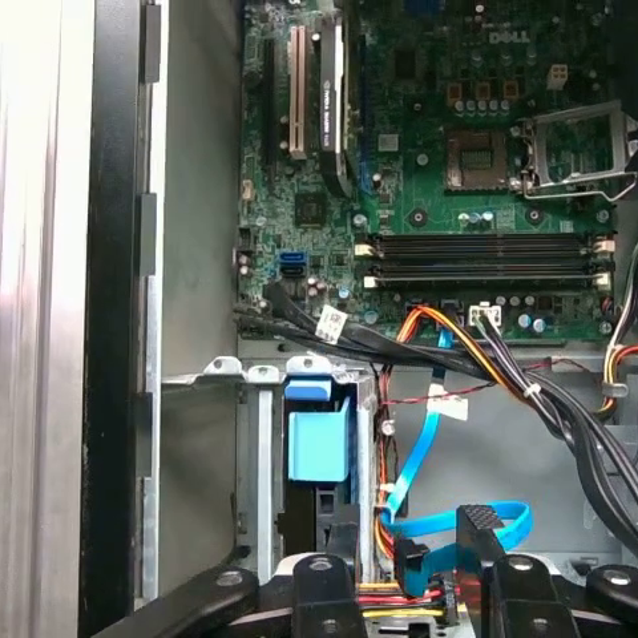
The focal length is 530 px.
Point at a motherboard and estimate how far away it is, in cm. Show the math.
Position in the image: (437, 146)
Opposite edges: (242, 161), (630, 174)
Apparent size = √((630 - 242)² + (174 - 161)²) = 388 px
Actual size ≈ 25.0 cm
Depth = focal length × actual size / apparent size = 530 × 25.0 / 388 = 34.1 cm
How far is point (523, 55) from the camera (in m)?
0.350
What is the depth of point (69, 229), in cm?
39.0
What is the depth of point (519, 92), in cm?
34.8
